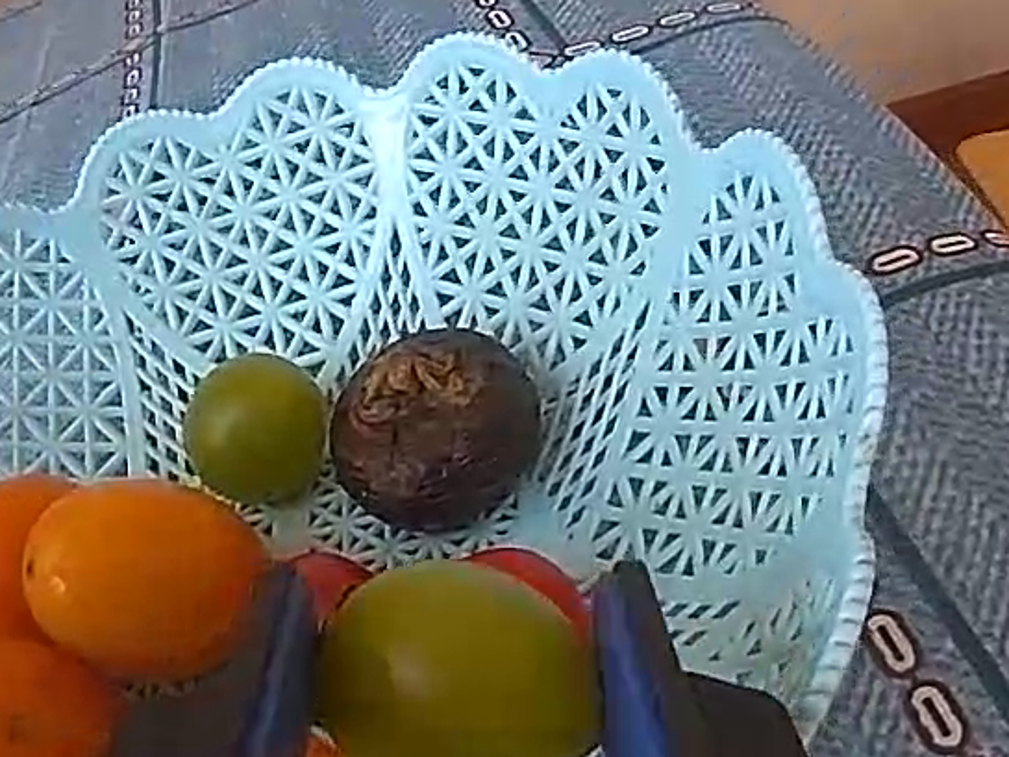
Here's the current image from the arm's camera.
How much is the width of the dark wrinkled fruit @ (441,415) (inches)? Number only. 1.5
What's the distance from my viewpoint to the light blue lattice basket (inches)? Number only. 7.3
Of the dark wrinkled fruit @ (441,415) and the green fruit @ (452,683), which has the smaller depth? green fruit
